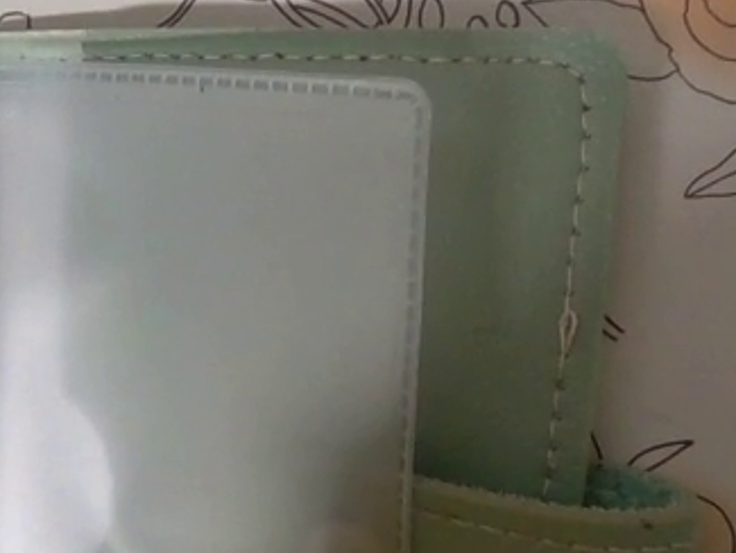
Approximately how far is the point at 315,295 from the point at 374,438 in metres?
0.016

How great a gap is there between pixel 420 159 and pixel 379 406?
0.025 metres

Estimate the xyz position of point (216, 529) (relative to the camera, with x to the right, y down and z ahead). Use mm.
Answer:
(-16, 27, 94)

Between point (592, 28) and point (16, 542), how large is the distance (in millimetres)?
86

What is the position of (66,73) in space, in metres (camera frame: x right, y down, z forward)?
(-0.033, -0.022, 0.097)

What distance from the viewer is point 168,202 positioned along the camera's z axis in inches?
3.68

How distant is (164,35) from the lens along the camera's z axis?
102 mm

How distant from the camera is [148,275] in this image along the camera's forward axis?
3.71 inches

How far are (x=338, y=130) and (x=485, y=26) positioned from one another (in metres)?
0.019

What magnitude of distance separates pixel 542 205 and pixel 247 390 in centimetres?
3.5

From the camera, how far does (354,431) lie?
8.9 cm

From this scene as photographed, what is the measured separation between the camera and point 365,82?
0.297ft

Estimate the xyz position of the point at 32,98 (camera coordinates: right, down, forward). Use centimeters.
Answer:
(-3.7, -2.0, 9.7)

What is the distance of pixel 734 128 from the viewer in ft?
0.284

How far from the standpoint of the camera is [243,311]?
0.300ft

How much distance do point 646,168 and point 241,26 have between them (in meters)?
0.046

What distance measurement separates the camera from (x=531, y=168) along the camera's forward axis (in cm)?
8.8

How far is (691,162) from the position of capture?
0.287 ft
